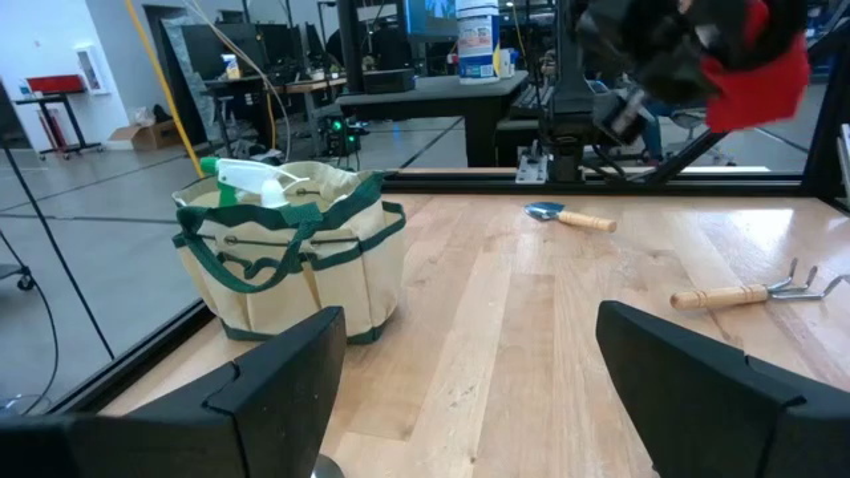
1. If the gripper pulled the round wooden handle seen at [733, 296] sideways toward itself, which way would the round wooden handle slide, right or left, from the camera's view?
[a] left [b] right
a
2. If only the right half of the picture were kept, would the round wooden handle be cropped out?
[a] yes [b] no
b
